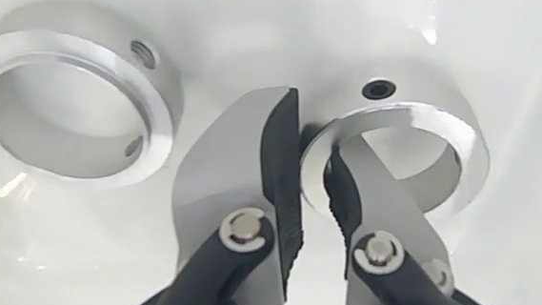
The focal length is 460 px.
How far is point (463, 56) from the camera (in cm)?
11.6
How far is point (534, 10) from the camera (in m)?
0.11
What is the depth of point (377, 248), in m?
0.09
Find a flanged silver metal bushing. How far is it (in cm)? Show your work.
Pixel: (68, 85)
Edges: (4, 18), (153, 172)
Size in the image = sqrt((153 - 4)^2 + (172 - 18)^2) = 214 px
True size ≈ 4.7 cm
Depth = focal length * true size / size in the image = 460 * 4.7 / 214 = 10.1 cm
